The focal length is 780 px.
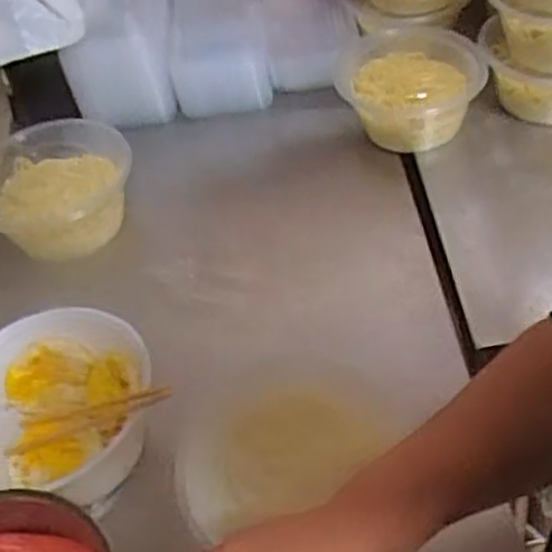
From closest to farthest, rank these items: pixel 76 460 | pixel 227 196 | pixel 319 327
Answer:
pixel 76 460 → pixel 319 327 → pixel 227 196

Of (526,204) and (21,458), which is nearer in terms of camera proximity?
(21,458)

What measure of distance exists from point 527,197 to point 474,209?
0.062 metres

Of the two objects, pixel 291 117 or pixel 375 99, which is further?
pixel 291 117

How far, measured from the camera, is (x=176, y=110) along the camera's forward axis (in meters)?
0.974

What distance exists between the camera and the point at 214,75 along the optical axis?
0.952 m

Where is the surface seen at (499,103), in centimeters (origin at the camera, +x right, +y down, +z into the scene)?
(25.6, -19.8, 87.0)

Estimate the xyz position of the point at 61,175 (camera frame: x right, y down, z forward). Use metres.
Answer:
(-0.229, -0.108, 0.851)

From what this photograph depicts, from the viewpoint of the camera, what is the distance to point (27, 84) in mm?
914

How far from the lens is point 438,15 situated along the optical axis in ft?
3.058

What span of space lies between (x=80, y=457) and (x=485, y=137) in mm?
546

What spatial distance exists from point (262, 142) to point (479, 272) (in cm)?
33.5

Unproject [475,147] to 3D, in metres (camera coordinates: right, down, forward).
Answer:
(0.228, -0.147, 0.873)

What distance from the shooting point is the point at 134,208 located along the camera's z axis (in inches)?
33.38

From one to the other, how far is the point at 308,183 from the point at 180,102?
19.9 centimetres

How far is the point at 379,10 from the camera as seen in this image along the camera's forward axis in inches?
36.26

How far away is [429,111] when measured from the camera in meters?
0.810

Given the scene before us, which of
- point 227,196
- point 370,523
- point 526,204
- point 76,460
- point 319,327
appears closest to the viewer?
point 370,523

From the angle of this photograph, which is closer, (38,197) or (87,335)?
(87,335)

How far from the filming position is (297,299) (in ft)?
2.500

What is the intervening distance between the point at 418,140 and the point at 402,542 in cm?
52.1

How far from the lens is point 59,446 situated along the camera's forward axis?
0.670 m

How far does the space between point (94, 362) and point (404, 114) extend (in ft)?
1.307
